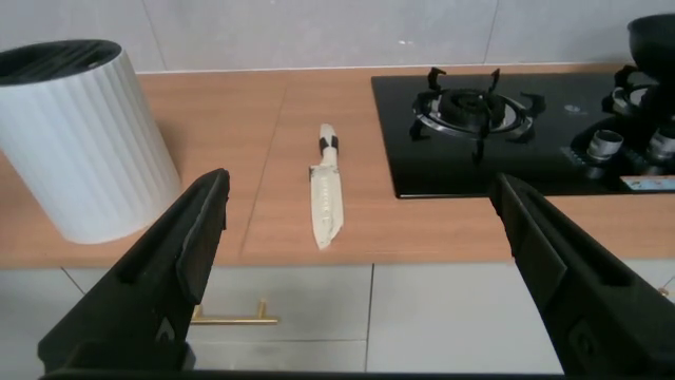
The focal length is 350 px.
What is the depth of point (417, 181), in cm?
51.6
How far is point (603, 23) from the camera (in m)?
0.81
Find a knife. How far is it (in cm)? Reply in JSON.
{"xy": [327, 192], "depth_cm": 48.1}
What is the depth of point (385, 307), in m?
0.52
